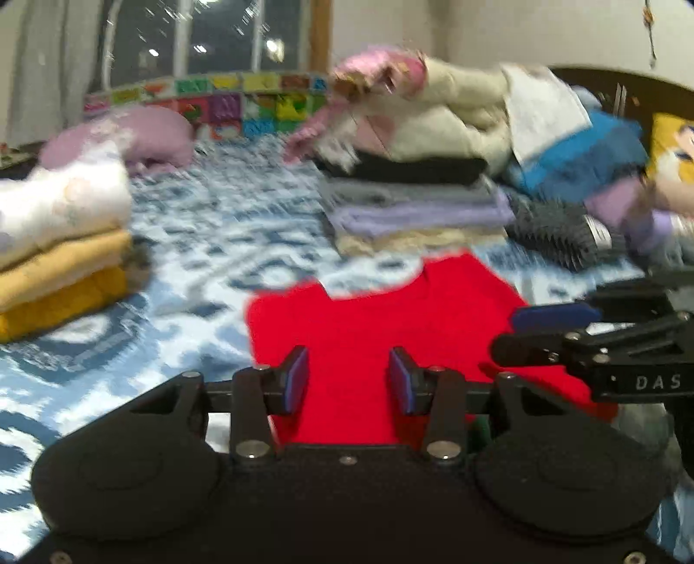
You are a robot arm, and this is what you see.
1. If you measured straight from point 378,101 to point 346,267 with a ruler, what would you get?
64 cm
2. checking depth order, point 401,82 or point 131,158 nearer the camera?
Point 401,82
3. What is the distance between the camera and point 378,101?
78 cm
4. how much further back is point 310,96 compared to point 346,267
111 cm
